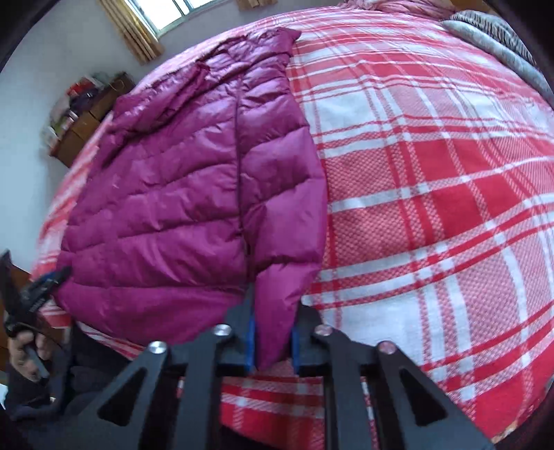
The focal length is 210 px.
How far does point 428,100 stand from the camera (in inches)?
4.29

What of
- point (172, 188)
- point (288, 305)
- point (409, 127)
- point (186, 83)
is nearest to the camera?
point (288, 305)

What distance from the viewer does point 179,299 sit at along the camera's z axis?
0.11 m

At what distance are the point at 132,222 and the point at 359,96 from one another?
208 mm

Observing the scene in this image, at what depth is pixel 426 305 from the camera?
0.264 ft

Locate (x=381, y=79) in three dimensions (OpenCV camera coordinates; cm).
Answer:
(10.0, -14.1, 13.3)

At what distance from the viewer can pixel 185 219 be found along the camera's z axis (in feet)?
0.42

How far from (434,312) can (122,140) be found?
35.3 cm

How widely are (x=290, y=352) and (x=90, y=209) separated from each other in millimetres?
270

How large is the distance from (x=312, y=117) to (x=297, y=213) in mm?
85

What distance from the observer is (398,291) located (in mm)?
88

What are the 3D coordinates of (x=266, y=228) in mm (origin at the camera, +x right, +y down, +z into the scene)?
(-2, -3, 104)

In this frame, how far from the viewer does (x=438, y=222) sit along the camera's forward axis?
8.7cm

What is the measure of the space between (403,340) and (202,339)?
0.303 feet

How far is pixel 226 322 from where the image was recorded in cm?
8.6

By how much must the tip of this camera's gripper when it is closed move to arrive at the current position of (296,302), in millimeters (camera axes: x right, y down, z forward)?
(10, -8, -43)

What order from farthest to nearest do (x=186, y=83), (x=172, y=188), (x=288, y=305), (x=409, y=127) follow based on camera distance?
1. (x=186, y=83)
2. (x=172, y=188)
3. (x=409, y=127)
4. (x=288, y=305)

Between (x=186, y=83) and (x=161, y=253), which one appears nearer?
(x=161, y=253)

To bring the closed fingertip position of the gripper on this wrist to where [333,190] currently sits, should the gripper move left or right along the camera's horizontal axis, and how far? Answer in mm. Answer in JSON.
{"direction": "right", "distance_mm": 34}

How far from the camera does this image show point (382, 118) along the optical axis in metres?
0.12

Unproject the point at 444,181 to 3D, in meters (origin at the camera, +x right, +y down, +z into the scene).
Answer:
(0.102, -0.031, 0.091)

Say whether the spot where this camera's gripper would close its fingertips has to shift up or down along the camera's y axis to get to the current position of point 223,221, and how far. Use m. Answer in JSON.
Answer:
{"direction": "up", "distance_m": 0.045}

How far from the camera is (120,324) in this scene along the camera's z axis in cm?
12.6

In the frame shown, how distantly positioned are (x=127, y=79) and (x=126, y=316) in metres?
2.82

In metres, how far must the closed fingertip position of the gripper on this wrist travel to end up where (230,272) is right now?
0.03
